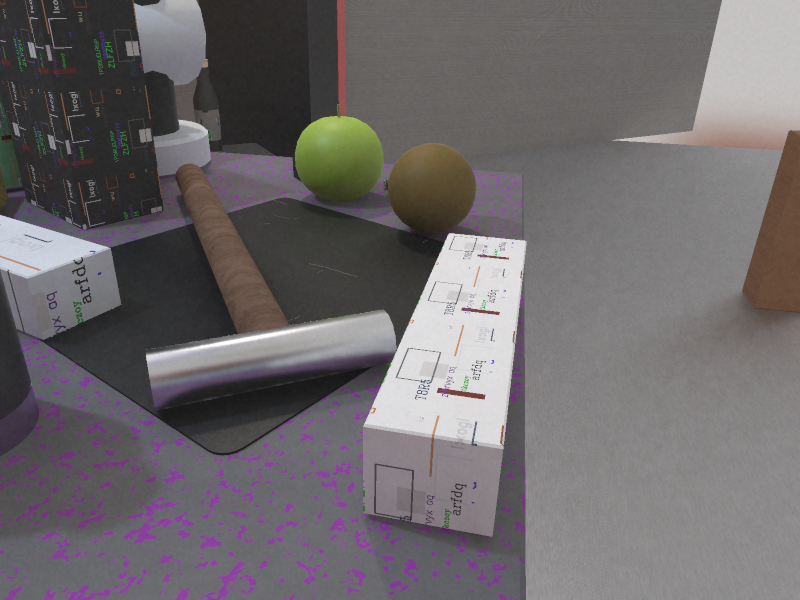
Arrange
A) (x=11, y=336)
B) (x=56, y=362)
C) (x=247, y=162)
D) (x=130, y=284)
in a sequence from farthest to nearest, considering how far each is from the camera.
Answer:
(x=247, y=162), (x=130, y=284), (x=56, y=362), (x=11, y=336)

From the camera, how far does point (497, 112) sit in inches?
159.58

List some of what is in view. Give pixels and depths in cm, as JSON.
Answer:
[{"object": "ball", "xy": [432, 188], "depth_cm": 44.4}, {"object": "hammer", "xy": [263, 323], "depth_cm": 29.7}]

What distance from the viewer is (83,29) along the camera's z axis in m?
0.433

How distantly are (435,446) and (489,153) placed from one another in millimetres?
4115

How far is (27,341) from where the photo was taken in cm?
32.8

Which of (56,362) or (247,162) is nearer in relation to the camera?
(56,362)

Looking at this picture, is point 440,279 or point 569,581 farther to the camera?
point 569,581

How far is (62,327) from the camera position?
33.4cm

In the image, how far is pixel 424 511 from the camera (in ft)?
0.714

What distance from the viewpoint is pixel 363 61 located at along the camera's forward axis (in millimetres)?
3476

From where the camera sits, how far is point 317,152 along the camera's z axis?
1.690ft

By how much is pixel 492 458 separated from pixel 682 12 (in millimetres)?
5176

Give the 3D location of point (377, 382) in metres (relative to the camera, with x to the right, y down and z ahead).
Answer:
(-0.011, 0.039, 0.302)

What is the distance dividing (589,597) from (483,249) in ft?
3.242

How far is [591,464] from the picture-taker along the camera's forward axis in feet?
4.704

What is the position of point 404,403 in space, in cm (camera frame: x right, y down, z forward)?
(0.2, 3.6, 21.9)

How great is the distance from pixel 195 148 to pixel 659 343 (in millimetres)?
1680
